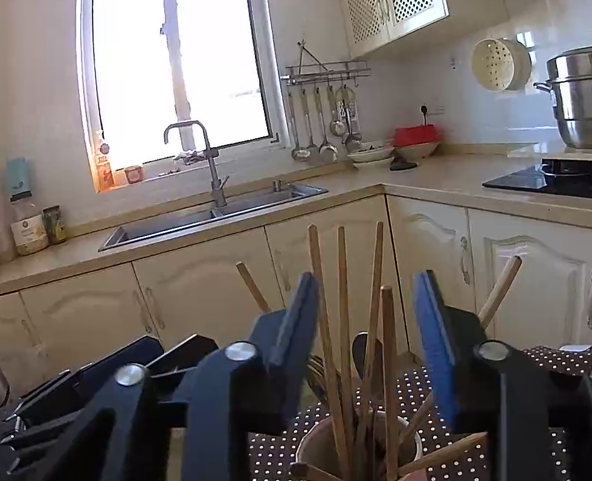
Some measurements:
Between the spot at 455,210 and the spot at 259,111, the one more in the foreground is the spot at 455,210.
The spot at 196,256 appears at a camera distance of 107 cm.
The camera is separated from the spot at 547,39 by 92 cm.
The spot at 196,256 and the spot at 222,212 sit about 35 cm from each other.
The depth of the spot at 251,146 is 167 cm.
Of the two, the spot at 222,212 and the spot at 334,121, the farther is the spot at 334,121.
